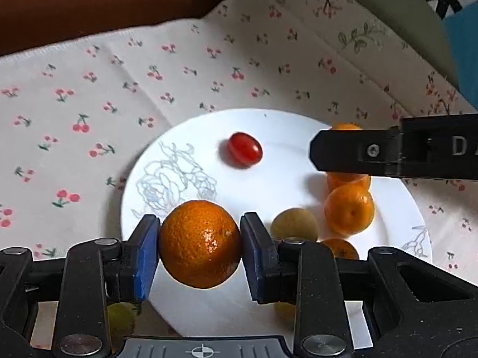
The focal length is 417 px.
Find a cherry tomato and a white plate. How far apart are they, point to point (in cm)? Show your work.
Cherry tomato: at (246, 148), depth ≈ 28.3 cm
White plate: at (276, 135), depth ≈ 31.3 cm
Difference across the image ≈ 2.7 cm
Depth difference = 31.3 − 28.3 = 3.0 cm
Total distance = √(difference across the image² + depth difference²) = √(2.7² + 3.0²) = 4.0 cm
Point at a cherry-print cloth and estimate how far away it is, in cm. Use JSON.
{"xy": [8, 129], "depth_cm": 27.7}
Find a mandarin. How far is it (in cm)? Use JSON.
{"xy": [349, 210], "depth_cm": 24.2}
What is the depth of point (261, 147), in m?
0.286
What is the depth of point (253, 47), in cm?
40.8
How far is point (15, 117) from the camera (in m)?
0.287
